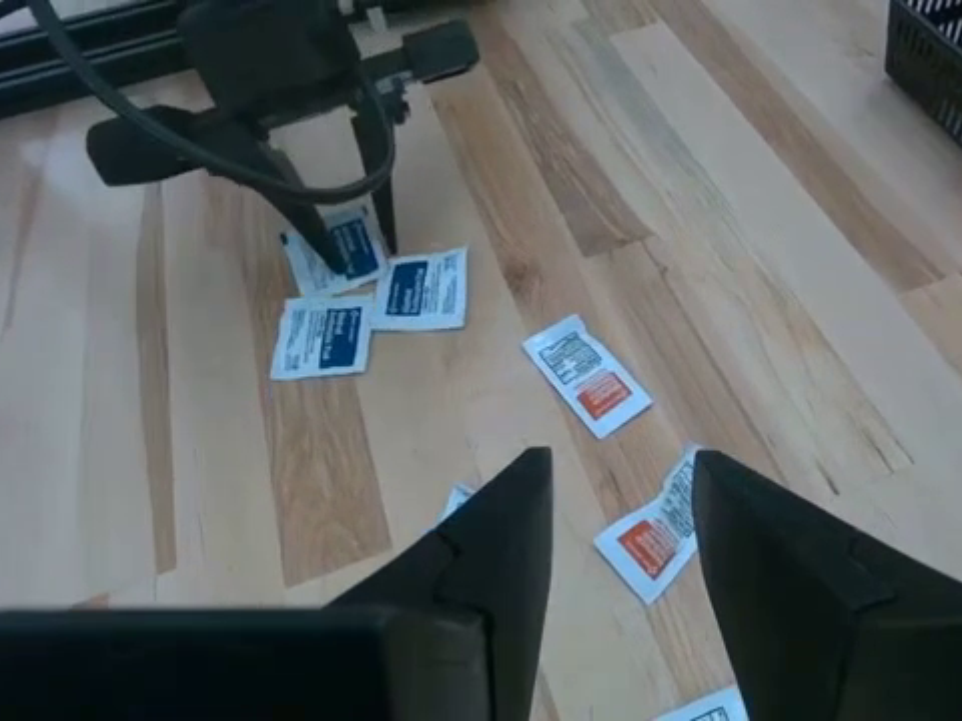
Prompt: Where, left or right, would the black bin seen at (936, 49) be in a top-bottom flipped copy of the picture?
Response: right

Prompt: If the black bin seen at (936, 49) were knocked straight sideways toward the closer of the photo's left and right edges, which edge would it head for, right or left?
Response: right

